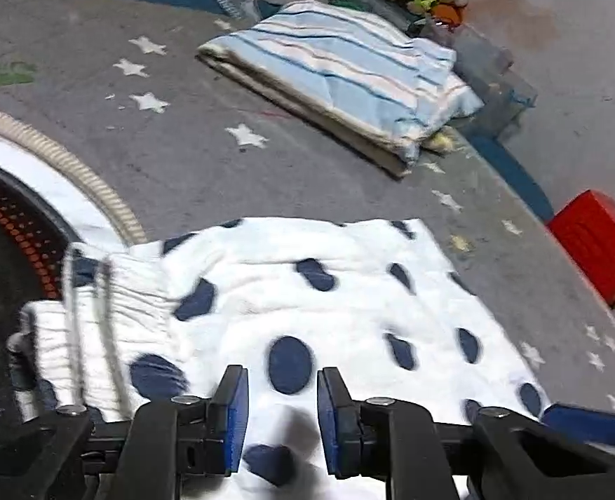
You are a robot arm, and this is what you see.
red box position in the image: (604, 251)
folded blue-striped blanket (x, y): (344, 76)
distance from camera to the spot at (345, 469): 4.2 inches
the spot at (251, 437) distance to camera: 5.8 inches
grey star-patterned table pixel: (71, 69)
